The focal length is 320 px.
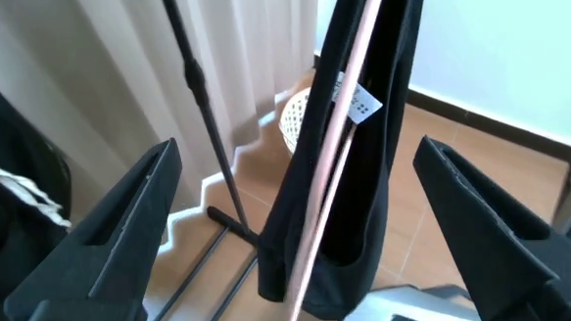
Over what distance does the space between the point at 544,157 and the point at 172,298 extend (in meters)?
1.59

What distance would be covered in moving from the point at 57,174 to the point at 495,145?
1577 mm

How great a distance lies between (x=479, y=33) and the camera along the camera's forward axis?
3.891ft

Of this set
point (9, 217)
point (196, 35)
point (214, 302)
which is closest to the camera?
point (9, 217)

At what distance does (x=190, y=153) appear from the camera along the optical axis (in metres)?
1.17

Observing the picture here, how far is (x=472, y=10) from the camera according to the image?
114.2 centimetres

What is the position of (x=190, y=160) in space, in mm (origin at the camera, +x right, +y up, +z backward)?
(-354, 3, -1179)

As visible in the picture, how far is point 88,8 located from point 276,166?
0.95 m

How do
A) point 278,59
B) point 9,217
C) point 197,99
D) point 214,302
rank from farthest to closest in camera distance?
point 278,59 → point 214,302 → point 197,99 → point 9,217

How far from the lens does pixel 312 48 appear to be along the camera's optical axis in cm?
162.6

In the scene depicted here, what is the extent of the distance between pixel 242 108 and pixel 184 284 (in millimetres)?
687

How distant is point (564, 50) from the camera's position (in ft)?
3.58

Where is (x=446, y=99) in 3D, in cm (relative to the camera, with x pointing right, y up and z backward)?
(71.8, 27.6, -145.6)

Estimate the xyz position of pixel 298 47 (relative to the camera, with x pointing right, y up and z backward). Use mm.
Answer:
(55, 521, -1477)

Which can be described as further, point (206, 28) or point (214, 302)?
point (214, 302)

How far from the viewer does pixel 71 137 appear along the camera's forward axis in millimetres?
670

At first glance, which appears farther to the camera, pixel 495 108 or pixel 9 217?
pixel 495 108

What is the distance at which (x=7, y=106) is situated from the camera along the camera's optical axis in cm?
46.1

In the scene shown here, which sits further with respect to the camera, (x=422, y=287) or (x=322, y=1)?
(x=322, y=1)

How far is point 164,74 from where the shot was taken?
871mm

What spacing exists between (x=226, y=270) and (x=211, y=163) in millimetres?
421

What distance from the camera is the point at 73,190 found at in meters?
0.72

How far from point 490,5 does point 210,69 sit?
96.8 centimetres
